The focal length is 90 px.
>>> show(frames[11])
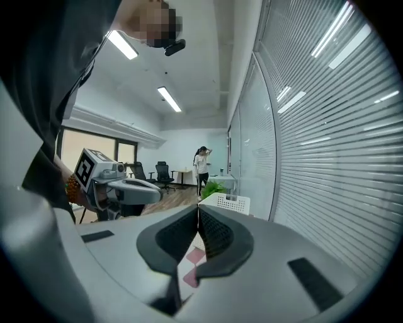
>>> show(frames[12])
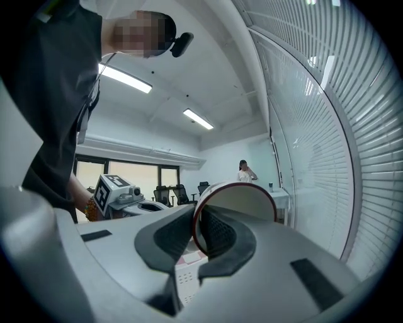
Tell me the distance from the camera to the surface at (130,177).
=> about 2.60 meters
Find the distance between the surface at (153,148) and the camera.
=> about 2.49 meters
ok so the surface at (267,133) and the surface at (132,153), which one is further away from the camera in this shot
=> the surface at (267,133)
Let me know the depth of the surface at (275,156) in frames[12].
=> about 2.73 meters
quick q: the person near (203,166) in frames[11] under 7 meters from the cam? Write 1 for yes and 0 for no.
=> 1
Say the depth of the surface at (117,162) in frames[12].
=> about 2.34 meters
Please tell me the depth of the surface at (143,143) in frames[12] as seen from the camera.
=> about 2.76 meters
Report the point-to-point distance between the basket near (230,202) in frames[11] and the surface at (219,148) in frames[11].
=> about 3.44 meters
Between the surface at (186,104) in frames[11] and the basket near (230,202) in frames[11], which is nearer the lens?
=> the basket near (230,202) in frames[11]
